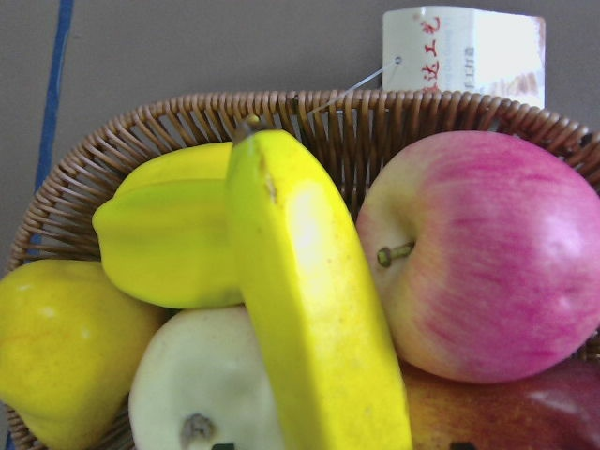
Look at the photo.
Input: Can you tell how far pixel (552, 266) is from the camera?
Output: 11.4cm
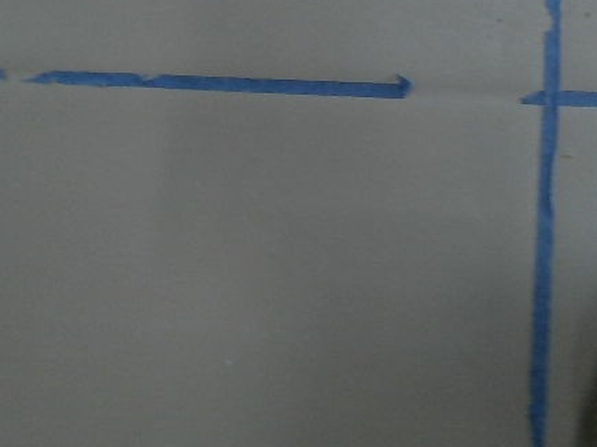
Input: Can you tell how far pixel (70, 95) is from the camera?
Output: 44.3cm
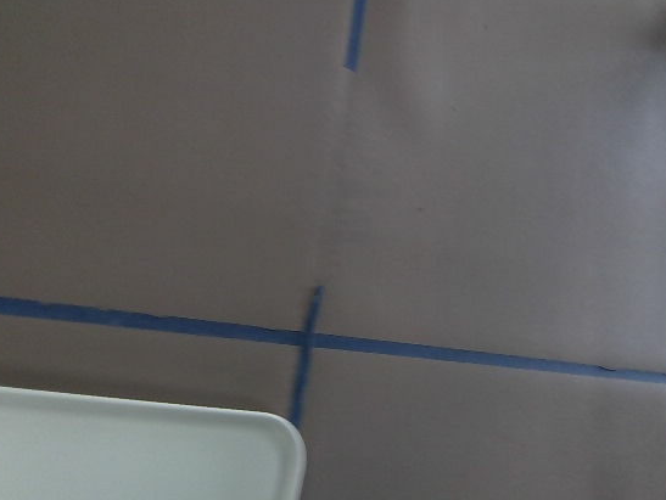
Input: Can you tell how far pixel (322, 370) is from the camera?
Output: 40.0cm
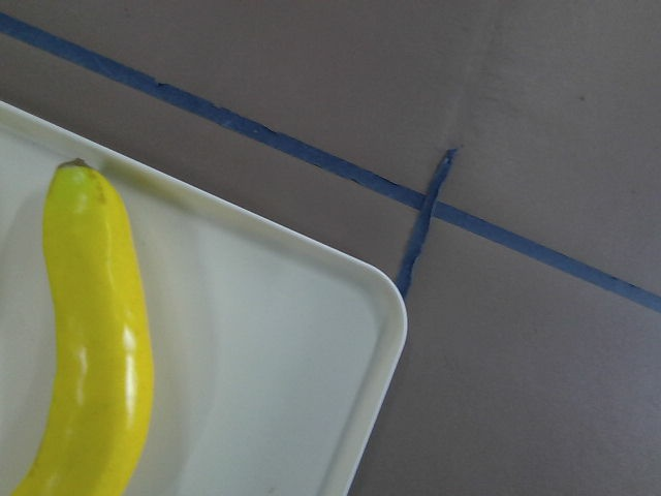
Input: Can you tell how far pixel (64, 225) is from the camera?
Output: 20.9cm
